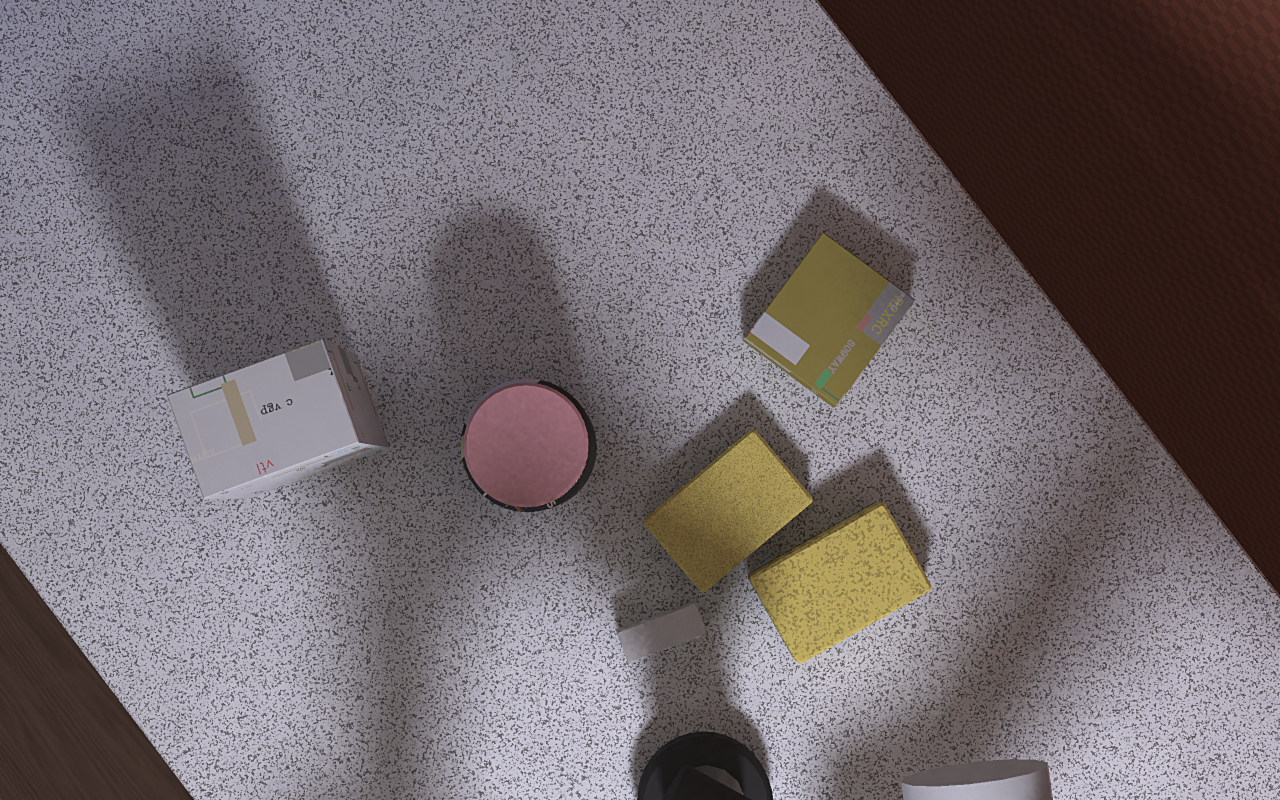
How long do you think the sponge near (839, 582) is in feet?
roughly 0.3 feet
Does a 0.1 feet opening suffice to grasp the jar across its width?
no
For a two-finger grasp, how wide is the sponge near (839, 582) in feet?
roughly 0.2 feet
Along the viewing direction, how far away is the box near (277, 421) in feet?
roughly 4.2 feet
